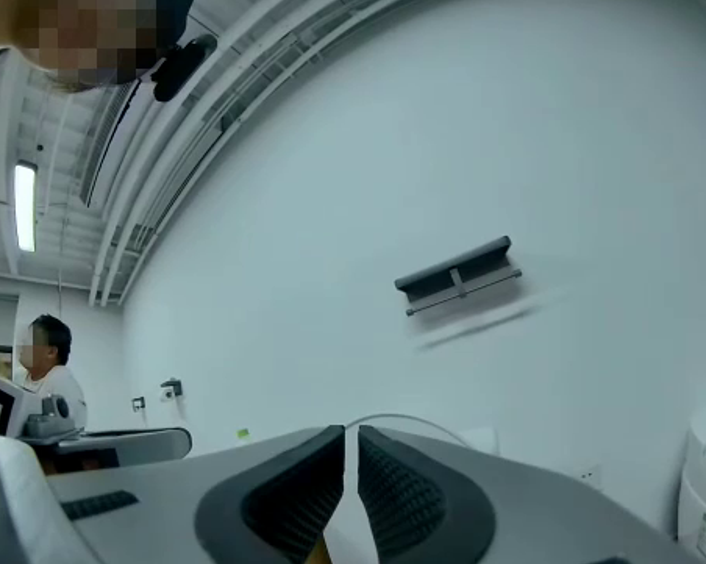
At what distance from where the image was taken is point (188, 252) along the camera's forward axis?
1487 millimetres

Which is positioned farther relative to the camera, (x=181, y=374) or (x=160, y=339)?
(x=160, y=339)

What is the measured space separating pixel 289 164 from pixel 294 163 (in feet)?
0.098

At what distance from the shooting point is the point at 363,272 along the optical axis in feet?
2.408

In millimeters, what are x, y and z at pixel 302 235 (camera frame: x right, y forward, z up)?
(-196, 906, 184)

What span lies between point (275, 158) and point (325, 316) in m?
0.888

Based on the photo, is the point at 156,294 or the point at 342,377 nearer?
the point at 342,377

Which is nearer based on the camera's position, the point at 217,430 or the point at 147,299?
the point at 217,430

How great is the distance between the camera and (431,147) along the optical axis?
2.309ft

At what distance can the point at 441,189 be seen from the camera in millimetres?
660

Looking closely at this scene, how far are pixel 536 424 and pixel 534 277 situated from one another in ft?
1.159

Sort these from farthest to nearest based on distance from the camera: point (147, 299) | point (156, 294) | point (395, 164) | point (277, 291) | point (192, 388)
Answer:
point (147, 299)
point (156, 294)
point (192, 388)
point (277, 291)
point (395, 164)

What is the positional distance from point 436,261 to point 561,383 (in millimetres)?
438

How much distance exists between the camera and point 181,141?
4.244 feet

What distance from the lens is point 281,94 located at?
130.4 cm

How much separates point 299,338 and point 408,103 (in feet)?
3.170

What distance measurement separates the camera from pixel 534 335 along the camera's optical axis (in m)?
0.467

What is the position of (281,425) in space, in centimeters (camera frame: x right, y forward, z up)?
(-27.3, 78.1, -54.3)

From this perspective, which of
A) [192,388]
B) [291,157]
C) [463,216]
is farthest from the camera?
[192,388]

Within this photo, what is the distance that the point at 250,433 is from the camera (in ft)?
2.818

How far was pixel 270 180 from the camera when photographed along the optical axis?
43.55 inches

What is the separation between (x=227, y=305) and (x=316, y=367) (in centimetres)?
63.4

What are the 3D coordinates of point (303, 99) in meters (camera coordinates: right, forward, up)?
(-0.268, 1.151, 1.023)
